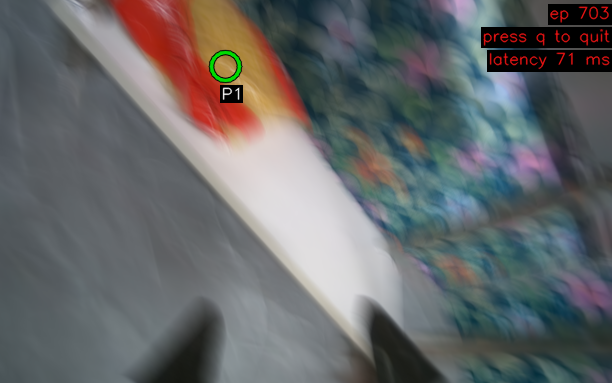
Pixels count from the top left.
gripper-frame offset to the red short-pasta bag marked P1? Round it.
Left 2 in, up 4 in and forward 7 in.
